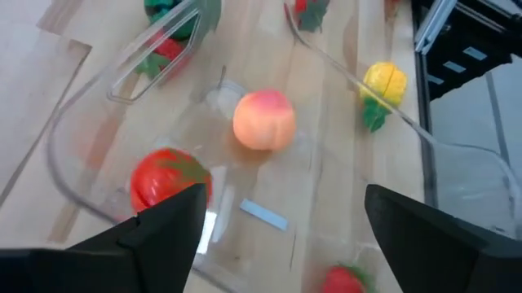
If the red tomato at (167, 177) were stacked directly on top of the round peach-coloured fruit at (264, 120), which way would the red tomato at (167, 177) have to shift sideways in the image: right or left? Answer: right
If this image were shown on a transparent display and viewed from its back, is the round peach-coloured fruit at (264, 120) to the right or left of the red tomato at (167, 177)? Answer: left
